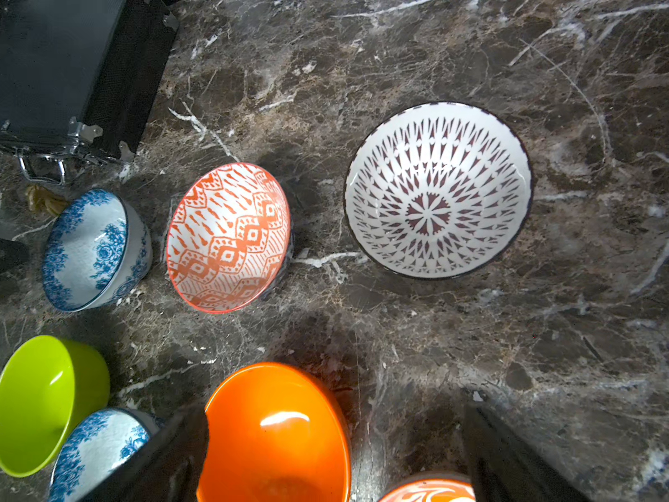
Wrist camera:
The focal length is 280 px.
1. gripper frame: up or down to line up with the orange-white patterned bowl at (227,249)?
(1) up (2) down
2
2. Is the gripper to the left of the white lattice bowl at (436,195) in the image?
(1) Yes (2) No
1
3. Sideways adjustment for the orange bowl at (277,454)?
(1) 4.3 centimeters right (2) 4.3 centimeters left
2
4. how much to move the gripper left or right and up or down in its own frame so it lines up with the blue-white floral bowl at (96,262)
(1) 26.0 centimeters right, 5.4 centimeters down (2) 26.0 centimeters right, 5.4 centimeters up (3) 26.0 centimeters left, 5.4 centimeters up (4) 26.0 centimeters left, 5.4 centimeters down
4
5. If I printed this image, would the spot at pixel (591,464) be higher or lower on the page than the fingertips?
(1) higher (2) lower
2
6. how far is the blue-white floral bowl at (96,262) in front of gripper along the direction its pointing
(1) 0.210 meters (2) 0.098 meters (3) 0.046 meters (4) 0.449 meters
1
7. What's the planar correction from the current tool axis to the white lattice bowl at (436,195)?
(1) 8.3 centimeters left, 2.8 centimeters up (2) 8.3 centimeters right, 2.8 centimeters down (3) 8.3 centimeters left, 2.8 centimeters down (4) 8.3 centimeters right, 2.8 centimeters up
4
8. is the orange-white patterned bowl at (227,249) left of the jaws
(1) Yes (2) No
1
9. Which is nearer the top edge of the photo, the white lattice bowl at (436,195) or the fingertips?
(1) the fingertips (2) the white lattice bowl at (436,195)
2
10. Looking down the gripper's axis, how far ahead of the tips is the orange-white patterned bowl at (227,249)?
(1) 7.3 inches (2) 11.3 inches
1
